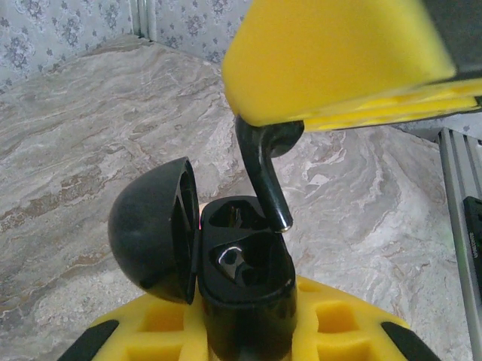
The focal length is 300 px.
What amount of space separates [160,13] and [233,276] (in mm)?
786

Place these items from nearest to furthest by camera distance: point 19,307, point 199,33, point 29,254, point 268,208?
point 268,208 < point 19,307 < point 29,254 < point 199,33

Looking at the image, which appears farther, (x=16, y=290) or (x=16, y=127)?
(x=16, y=127)

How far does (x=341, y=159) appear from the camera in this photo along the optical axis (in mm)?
488

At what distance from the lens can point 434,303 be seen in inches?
13.24

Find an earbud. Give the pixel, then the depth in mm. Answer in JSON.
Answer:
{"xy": [263, 177], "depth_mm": 67}

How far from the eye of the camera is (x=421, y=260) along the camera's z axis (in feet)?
1.232

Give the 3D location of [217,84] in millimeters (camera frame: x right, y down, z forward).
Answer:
(-54, -193, 585)

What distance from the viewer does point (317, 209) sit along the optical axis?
404mm

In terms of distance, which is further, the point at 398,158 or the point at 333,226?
the point at 398,158

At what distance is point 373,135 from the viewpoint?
0.556 metres

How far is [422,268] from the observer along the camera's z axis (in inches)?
14.46

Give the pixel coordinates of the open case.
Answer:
[248,286]

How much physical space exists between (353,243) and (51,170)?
39.5cm

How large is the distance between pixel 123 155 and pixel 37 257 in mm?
165

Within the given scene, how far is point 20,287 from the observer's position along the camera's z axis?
27.4cm

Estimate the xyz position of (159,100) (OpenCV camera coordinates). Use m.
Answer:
(-0.149, -0.142, 0.515)

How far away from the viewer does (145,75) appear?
1.844 ft

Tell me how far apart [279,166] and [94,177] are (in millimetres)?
257
